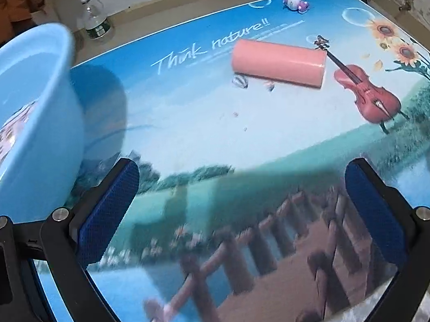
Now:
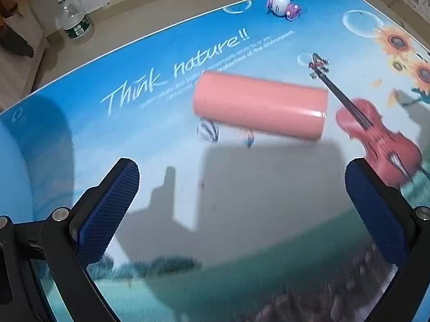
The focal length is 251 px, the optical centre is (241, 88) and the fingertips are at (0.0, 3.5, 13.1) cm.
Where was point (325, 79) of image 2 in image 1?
[326, 51]
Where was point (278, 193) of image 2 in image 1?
[292, 119]
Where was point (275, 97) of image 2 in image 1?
[290, 54]
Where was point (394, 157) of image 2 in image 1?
[378, 102]
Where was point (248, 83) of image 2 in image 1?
[272, 46]
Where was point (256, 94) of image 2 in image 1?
[277, 52]
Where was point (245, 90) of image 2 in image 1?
[270, 50]
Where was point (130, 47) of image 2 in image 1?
[173, 29]
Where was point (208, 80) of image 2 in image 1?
[243, 44]
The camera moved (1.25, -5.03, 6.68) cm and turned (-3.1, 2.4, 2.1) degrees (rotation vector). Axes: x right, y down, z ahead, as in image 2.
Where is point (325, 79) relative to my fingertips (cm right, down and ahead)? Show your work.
In image 1: (326, 51)
Lens distortion: small
Without the rotation = (326, 51) rotated by (3.1, -2.4, -2.1) degrees = (314, 35)
Parallax in y = 35 − 79 = -44 px
Pixels from centre = 35 − 88 = -53 px
Depth = (focal length × move down − pixels from centre × move ahead) / parallax = (251 × (-5.03) − (-53) × 6.68) / (-44) = (-1262.53 − (-354.04)) / (-44) = -908.49 / (-44) = 20.6 cm
Right of the camera ≈ 7.2 cm
Down from the camera ≈ -0.8 cm
From the fingertips = (right, down, depth) − fingertips = (7.2, -0.8, 20.6) − (0.0, 3.5, 13.1) = (7.2, -4.3, 7.5) cm
Between the fingers? no
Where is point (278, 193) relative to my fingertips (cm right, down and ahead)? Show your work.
In image 1: (292, 119)
Lens distortion: small
Without the rotation = (292, 119) rotated by (3.1, -2.4, -2.1) degrees = (282, 103)
Parallax in y = 103 − 193 = -90 px
Pixels from centre = 103 − 88 = 15 px
Depth = (focal length × move down − pixels from centre × move ahead) / parallax = (251 × (-5.03) − 15 × 6.68) / (-90) = (-1262.53 − 100.2) / (-90) = -1362.73 / (-90) = 15.1 cm
Right of the camera ≈ 2.4 cm
Down from the camera ≈ 6.8 cm
From the fingertips = (right, down, depth) − fingertips = (2.4, 6.8, 15.1) − (0.0, 3.5, 13.1) = (2.4, 3.3, 2.0) cm
Between the fingers? no
